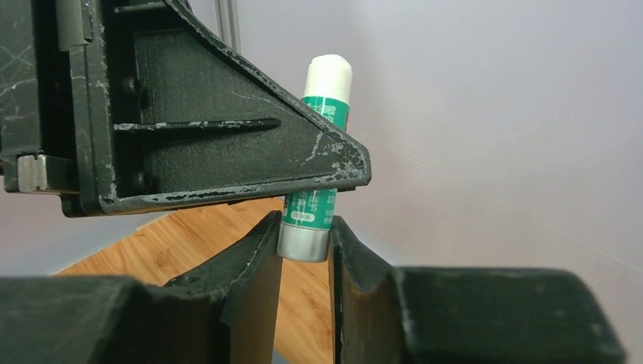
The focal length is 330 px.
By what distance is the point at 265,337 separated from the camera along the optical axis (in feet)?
0.331

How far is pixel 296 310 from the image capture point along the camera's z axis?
54.7 centimetres

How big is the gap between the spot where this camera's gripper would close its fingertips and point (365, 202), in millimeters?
475

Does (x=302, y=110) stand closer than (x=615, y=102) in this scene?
Yes

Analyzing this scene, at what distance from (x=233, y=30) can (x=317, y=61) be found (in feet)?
2.026

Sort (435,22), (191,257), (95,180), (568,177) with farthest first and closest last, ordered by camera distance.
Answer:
(191,257)
(435,22)
(568,177)
(95,180)

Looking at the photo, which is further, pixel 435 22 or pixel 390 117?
pixel 390 117

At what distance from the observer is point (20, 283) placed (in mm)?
34

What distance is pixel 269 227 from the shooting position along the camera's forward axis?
0.124 m

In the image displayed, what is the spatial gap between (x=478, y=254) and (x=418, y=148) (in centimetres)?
18.4

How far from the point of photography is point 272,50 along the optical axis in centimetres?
61.6

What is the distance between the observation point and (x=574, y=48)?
31.4cm

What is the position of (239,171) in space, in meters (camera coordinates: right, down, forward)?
(-0.026, -0.003, 0.106)

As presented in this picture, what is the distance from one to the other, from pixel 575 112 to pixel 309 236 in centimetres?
35.8

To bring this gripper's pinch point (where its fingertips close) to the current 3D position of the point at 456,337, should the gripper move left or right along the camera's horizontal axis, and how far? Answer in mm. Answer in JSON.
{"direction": "right", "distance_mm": 19}

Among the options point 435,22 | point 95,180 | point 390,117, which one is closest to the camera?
point 95,180

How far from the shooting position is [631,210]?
13.17 inches

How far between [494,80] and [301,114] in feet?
1.152

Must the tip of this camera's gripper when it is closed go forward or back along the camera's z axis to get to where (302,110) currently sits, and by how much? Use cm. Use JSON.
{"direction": "back", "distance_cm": 4.2}

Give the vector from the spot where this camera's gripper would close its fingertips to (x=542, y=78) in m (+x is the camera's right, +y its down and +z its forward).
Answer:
(0.244, -0.126, 0.192)

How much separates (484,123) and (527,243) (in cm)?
17.0

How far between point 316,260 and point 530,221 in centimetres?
40.1

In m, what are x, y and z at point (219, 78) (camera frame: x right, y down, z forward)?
(-0.032, -0.033, 0.106)

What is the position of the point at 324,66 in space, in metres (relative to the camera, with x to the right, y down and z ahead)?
(0.002, -0.042, 0.119)

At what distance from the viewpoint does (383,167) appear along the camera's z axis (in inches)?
21.52

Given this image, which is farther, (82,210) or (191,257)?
(191,257)

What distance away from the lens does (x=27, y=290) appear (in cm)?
3.3
